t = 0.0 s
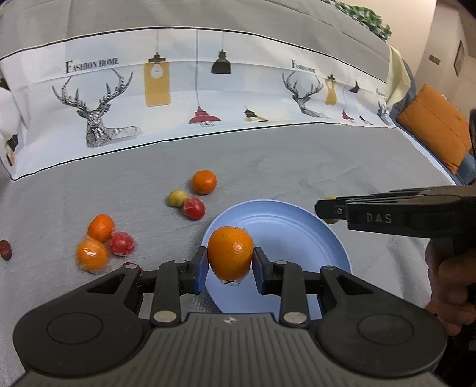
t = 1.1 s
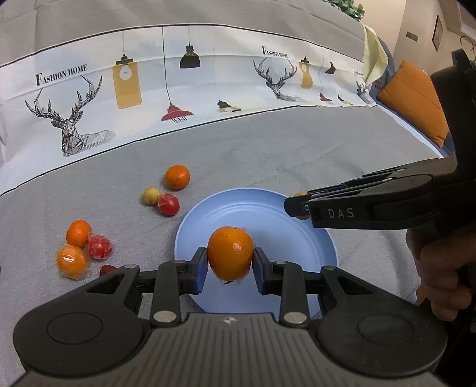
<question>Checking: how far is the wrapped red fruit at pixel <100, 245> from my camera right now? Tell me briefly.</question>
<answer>Close to 22.4 centimeters.</answer>
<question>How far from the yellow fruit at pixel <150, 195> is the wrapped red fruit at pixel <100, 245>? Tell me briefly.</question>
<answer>roughly 10.6 centimeters</answer>
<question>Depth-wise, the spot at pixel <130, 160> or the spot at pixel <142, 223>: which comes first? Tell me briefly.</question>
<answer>Closer: the spot at pixel <142, 223></answer>
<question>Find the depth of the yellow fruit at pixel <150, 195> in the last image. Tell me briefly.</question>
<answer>Approximately 30.2 centimeters.</answer>
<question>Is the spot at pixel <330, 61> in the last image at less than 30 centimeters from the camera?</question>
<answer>no</answer>
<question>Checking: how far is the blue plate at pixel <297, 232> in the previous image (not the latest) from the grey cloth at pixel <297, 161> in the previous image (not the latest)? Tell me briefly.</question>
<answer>Somewhere around 20.1 centimeters.</answer>
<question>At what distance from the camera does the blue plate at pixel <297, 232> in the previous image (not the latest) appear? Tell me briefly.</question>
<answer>Approximately 31.5 centimeters.</answer>
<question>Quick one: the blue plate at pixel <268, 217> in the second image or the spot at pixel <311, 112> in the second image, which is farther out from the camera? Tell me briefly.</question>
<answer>Looks like the spot at pixel <311, 112> in the second image.</answer>
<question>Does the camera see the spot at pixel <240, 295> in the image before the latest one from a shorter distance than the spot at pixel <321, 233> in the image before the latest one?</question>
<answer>yes</answer>
